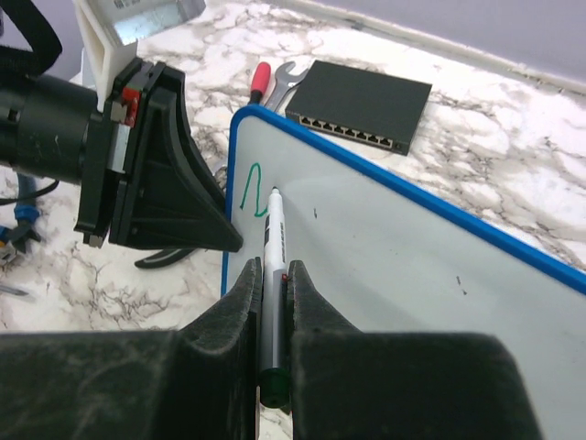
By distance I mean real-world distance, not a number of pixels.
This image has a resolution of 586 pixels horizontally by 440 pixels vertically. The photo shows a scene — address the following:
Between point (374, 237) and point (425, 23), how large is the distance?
47.3cm

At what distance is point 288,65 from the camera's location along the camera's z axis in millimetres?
516

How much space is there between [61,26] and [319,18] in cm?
40.3

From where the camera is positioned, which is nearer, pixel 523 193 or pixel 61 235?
pixel 523 193

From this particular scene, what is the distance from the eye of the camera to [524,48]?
1.555 feet

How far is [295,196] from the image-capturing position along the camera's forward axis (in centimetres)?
21.0

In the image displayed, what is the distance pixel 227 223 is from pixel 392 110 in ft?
0.92

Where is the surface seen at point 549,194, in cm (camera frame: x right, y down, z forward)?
(27.4, -3.0, 38.2)

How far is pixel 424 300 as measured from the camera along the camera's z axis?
7.47 inches

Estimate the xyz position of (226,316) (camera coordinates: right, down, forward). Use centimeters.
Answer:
(-1.7, 2.3, 8.9)

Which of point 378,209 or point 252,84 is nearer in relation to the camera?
point 378,209

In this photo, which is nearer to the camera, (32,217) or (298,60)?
(32,217)

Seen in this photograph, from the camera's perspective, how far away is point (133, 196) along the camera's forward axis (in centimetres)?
20.2

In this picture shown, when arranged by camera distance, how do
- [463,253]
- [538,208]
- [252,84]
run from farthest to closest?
[252,84]
[538,208]
[463,253]

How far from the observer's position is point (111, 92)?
0.560 feet

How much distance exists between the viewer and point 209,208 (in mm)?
232

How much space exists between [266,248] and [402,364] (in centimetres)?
12.2

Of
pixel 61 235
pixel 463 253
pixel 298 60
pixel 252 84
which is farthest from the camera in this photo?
pixel 298 60

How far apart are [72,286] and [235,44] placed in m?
0.42

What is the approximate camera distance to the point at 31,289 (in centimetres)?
39.0

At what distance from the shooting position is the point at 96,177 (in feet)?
0.62

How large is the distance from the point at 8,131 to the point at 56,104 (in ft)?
0.09

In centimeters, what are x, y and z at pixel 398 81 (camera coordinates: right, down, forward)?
(12.9, -17.8, 44.9)
